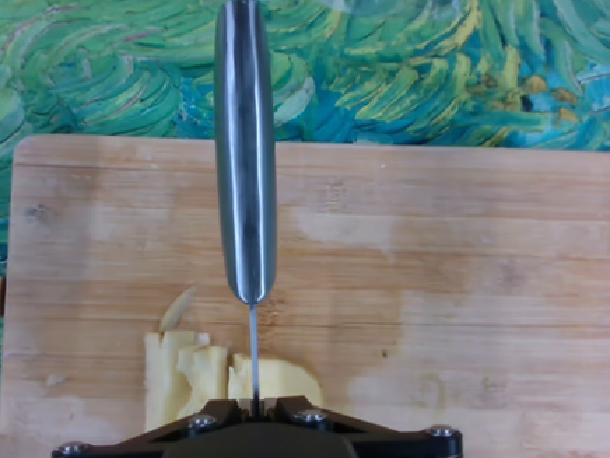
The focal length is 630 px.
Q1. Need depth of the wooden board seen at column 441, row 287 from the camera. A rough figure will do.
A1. ~0.34 meters

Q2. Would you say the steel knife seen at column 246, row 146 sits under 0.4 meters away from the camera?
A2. yep

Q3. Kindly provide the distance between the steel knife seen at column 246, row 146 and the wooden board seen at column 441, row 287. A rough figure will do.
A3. ~0.19 meters

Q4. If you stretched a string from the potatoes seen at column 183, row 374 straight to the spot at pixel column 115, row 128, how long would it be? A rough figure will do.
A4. ~0.12 meters

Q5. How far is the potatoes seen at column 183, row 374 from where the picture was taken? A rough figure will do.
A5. ~0.33 meters

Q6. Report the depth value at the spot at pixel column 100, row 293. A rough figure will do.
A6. ~0.34 meters

